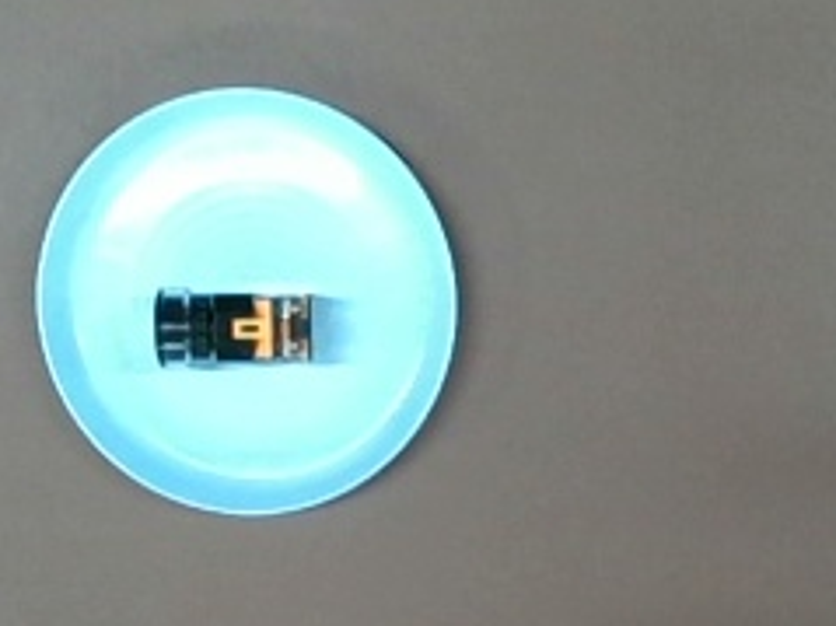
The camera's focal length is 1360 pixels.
Camera-to-light blue plate @ (225, 194) range? Give it in inches. Roughly is fine. Don't use digits.

twenty-three inches

I'm about to grab the light blue plate @ (225, 194). How wide is it? Give it in inches. Roughly is fine. Don't use digits.

seven inches

